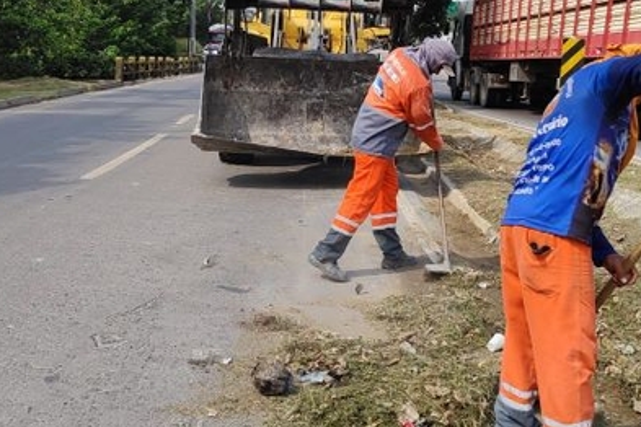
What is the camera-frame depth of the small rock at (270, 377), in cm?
402.3
